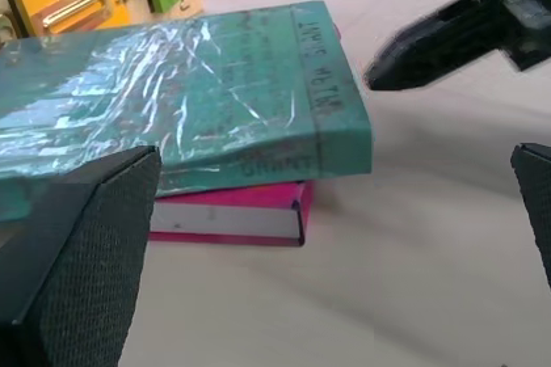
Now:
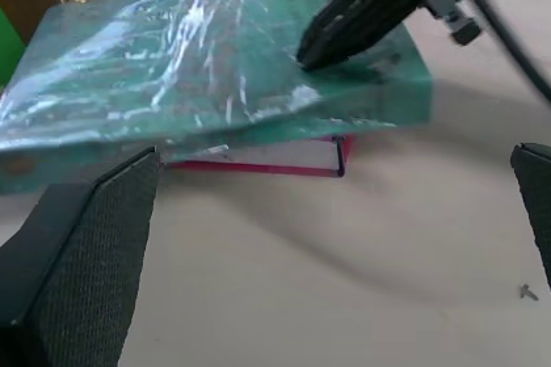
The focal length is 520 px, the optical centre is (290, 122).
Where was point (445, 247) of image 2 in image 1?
[415, 323]
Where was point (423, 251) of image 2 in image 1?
[392, 329]
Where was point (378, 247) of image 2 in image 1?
[344, 326]
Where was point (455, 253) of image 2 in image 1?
[426, 330]
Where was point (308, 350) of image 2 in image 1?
out of view
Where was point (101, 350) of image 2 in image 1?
on the gripper
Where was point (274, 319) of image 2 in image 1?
out of view
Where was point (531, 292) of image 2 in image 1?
out of view
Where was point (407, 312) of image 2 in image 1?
out of view
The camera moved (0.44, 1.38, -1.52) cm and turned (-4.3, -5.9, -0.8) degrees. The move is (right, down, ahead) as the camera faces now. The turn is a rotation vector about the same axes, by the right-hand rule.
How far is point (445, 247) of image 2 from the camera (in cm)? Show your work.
Match in image 1: (415, 323)
Lens distortion: small
Corrected for the turn = (415, 323) rotated by (4.3, 5.9, 0.8) degrees = (467, 287)
Parallax in y = 287 - 247 = 40 px
Pixels from centre = 287 - 122 = 165 px
Depth = (focal length × move down - pixels from centre × move ahead) / parallax = (520 × 1.38 - 165 × (-1.52)) / 40 = (717.6 - (-250.8)) / 40 = 968.4 / 40 = 24.2 cm
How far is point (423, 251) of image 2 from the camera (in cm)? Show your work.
Match in image 1: (392, 329)
Lens distortion: small
Corrected for the turn = (392, 329) rotated by (4.3, 5.9, 0.8) degrees = (443, 291)
Parallax in y = 291 - 251 = 40 px
Pixels from centre = 291 - 122 = 169 px
Depth = (focal length × move down - pixels from centre × move ahead) / parallax = (520 × 1.38 - 169 × (-1.52)) / 40 = (717.6 - (-256.88)) / 40 = 974.48 / 40 = 24.4 cm
